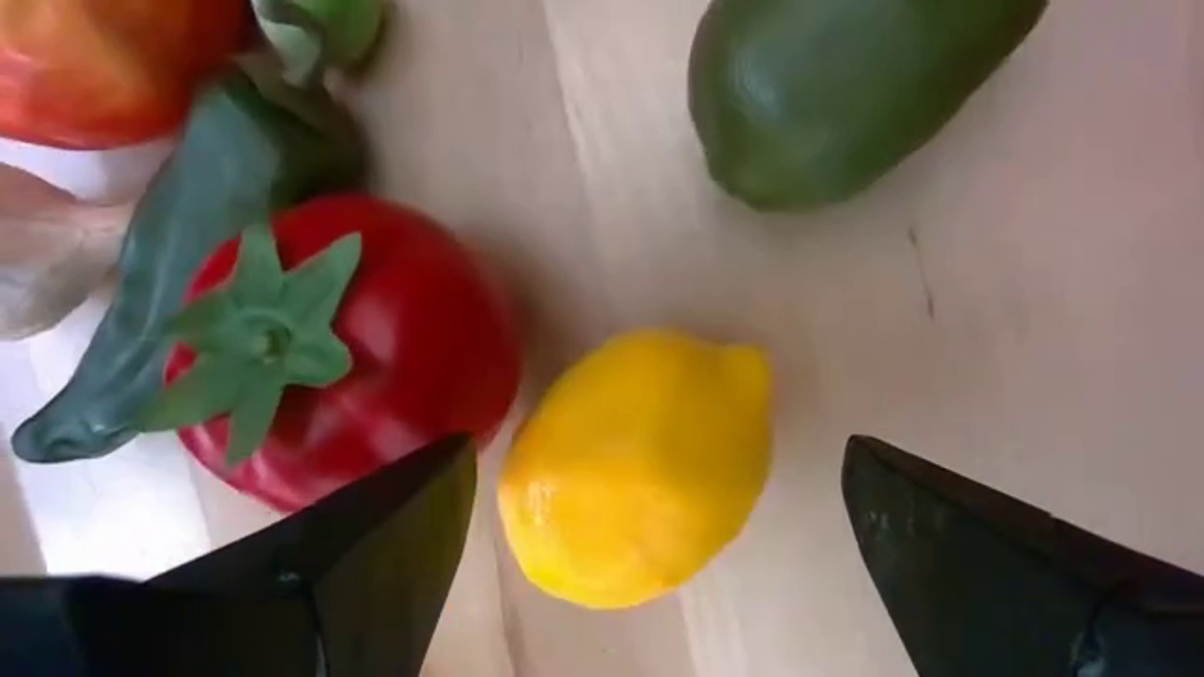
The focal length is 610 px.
width of the yellow lemon seen at (636, 467) ... 54 mm.
spatial distance the green avocado-like fruit seen at (849, 85) to the red tomato seen at (339, 348) ... 100 mm.
depth reading for the yellow lemon seen at (636, 467) ... 113 mm.
the red tomato seen at (339, 348) depth value ... 110 mm.
